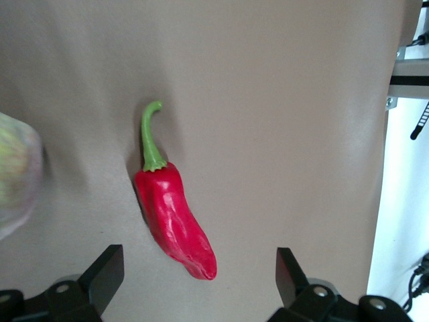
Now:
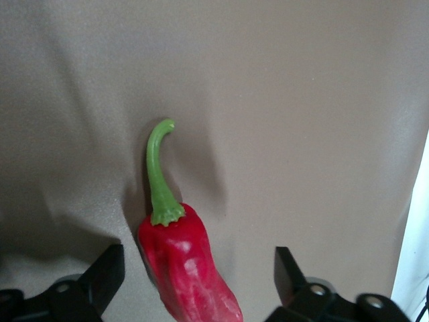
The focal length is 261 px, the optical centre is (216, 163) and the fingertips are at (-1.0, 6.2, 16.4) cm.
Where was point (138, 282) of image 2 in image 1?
[135, 221]
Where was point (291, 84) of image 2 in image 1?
[255, 80]
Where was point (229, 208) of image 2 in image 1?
[205, 173]
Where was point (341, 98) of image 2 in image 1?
[301, 93]
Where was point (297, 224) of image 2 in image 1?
[266, 193]
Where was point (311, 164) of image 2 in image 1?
[276, 144]
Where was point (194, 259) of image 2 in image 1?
[170, 194]
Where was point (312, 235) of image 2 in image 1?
[281, 205]
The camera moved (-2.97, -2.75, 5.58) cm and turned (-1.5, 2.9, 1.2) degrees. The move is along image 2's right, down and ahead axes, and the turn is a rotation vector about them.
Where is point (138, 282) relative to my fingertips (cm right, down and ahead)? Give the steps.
Same point in image 1: (135, 221)
Lens distortion: small
Without the rotation = (135, 221) rotated by (1.5, -2.9, -1.2) degrees = (122, 217)
Parallax in y = 217 - 282 = -65 px
Pixels from centre = 217 - 163 = 54 px
Depth = (focal length × move down - pixels from centre × move ahead) / parallax = (261 × (-2.75) - 54 × 5.58) / (-65) = (-717.75 - 301.32) / (-65) = -1019.07 / (-65) = 15.7 cm
Right of the camera = (x - centre x) × depth / focal length = (138 - 216) × 15.7 / 261 = -4.7 cm
Down from the camera = (y - centre y) × depth / focal length = (282 - 163) × 15.7 / 261 = 7.2 cm
Offset = (right, down, depth) - fingertips = (-4.7, 7.2, 15.7) - (-1.0, 6.2, 16.4) = (-3.7, 1.0, -0.7) cm
Between the fingers? maybe
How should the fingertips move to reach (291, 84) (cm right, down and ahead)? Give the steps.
Same point in image 1: (255, 80)
Lens distortion: small
Without the rotation = (255, 80) rotated by (1.5, -2.9, -1.2) degrees = (240, 72)
Parallax in x = 240 - 291 = -51 px
Pixels from centre = 240 - 216 = 24 px
Depth = (focal length × move right - pixels from centre × move ahead) / parallax = (261 × (-2.97) - 24 × 5.58) / (-51) = (-775.17 - 133.92) / (-51) = -909.09 / (-51) = 17.8 cm
Right of the camera = (x - centre x) × depth / focal length = (291 - 216) × 17.8 / 261 = 5.1 cm
Down from the camera = (y - centre y) × depth / focal length = (84 - 163) × 17.8 / 261 = -5.4 cm
Offset = (right, down, depth) - fingertips = (5.1, -5.4, 17.8) - (-1.0, 6.2, 16.4) = (6.1, -11.6, 1.4) cm
Between the fingers? no
